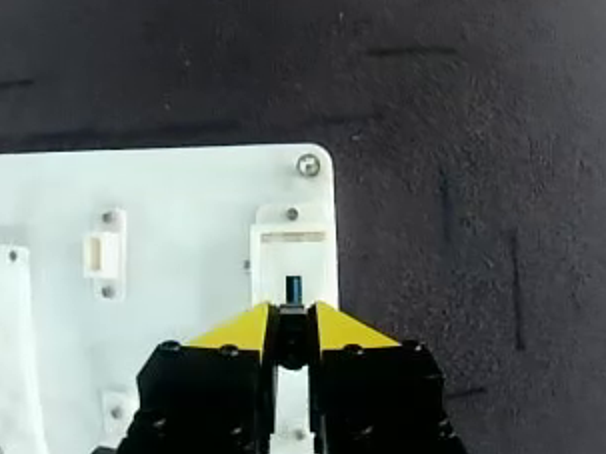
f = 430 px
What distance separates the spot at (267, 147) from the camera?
17 centimeters

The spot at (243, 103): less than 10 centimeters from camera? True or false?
False

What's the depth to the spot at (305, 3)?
18 centimeters

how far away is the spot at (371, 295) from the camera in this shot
17 centimeters

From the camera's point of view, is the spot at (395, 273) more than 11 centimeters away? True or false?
True

